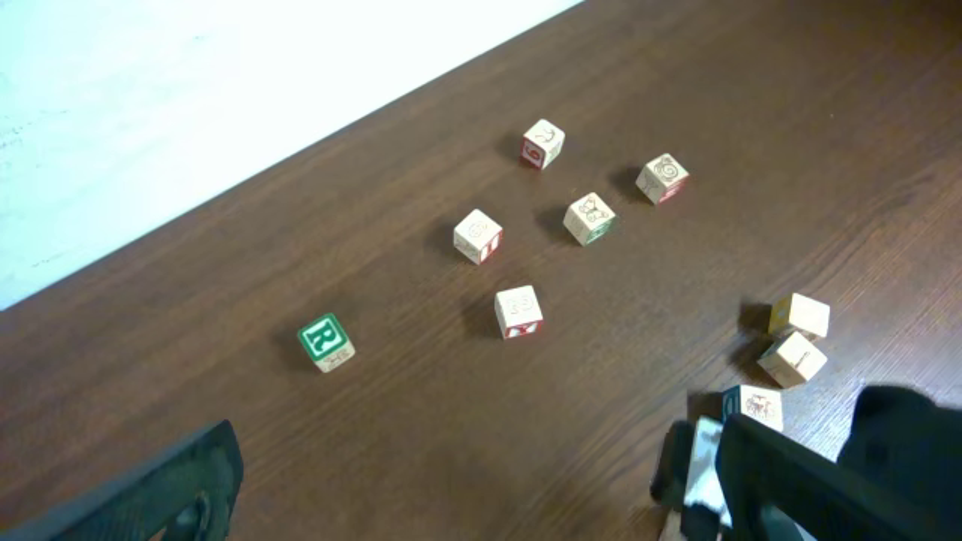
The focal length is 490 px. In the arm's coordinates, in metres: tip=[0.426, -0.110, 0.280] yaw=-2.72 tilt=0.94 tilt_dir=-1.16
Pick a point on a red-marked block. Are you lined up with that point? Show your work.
Red-marked block: pixel (517, 313)
Where the gripper would land if lowered vertically: (472, 505)
Gap right in the picture: about 0.034 m
Gap up in the picture: about 0.138 m
Picture right, in the arm's axes = (cos(yaw), sin(yaw)) = (cos(-2.72), sin(-2.72)) = (-0.912, -0.409)
Picture up, in the arm's axes = (-sin(yaw), cos(yaw)) = (0.409, -0.912)
Move = gap right * picture right + gap up * picture up = 0.034 * (-0.912, -0.409) + 0.138 * (0.409, -0.912) = (0.025, -0.140) m
Goal = tip + move = (0.426, -0.110) + (0.025, -0.140) = (0.451, -0.250) m
Length of the move = sqrt(0.025^2 + (-0.140)^2) = 0.142 m
Lined up (within 0.02 m)? 0.142 >= 0.02, so no
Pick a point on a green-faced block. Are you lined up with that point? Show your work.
Green-faced block: pixel (325, 338)
Where the gripper would land if lowered vertically: (472, 505)
Gap right in the picture: about -0.114 m
Gap up in the picture: about 0.112 m
Picture right, in the arm's axes = (cos(yaw), sin(yaw)) = (cos(-2.72), sin(-2.72)) = (-0.912, -0.409)
Picture up, in the arm's axes = (-sin(yaw), cos(yaw)) = (0.409, -0.912)
Move = gap right * picture right + gap up * picture up = -0.114 * (-0.912, -0.409) + 0.112 * (0.409, -0.912) = (0.150, -0.056) m
Goal = tip + move = (0.426, -0.110) + (0.150, -0.056) = (0.576, -0.166) m
Length of the move = sqrt(0.150^2 + (-0.056)^2) = 0.160 m
Lined up (within 0.02 m)? 0.160 >= 0.02, so no
